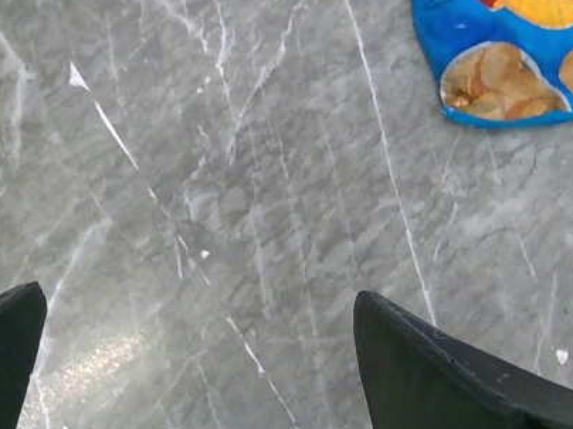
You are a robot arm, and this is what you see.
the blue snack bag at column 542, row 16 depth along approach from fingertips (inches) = 11.5
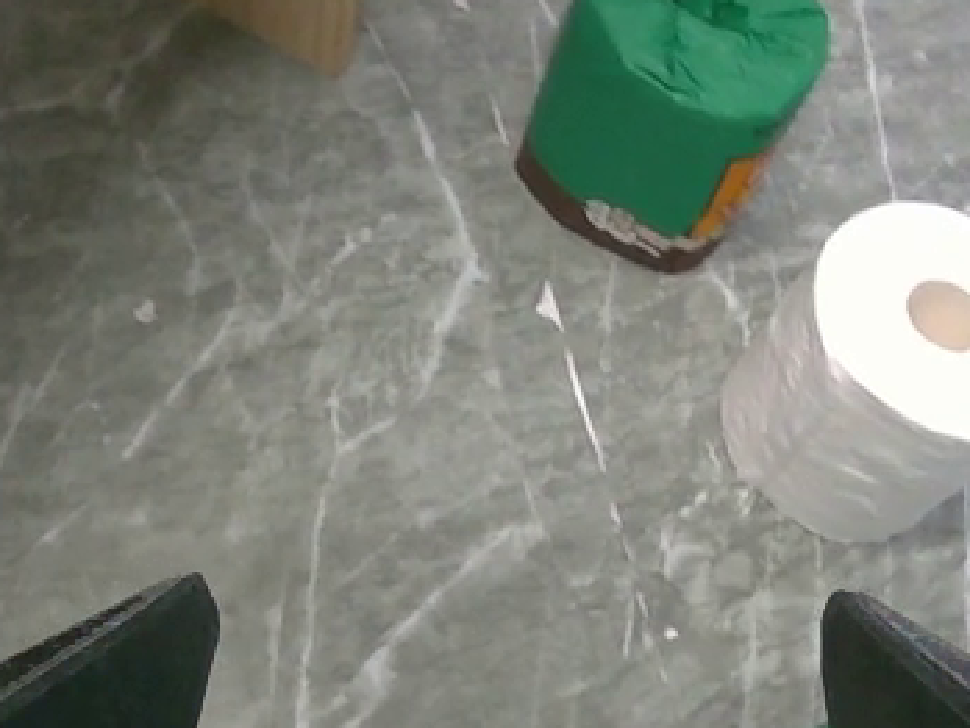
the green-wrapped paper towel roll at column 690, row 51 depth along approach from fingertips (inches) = 13.3
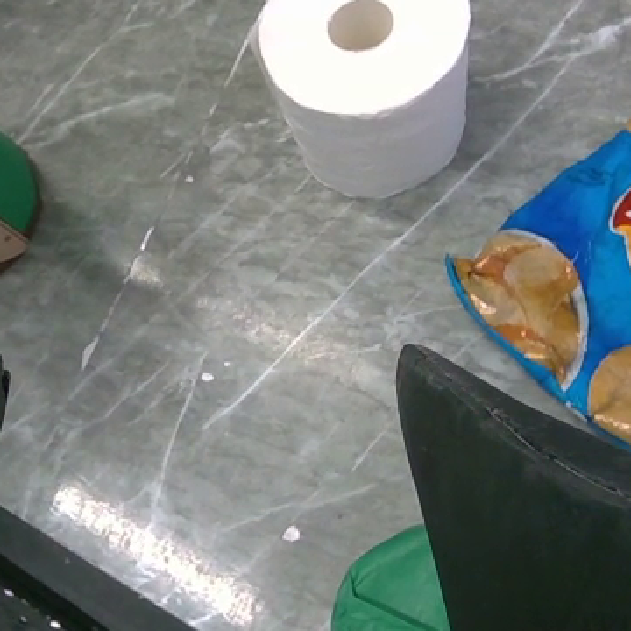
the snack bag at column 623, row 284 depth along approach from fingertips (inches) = 5.7
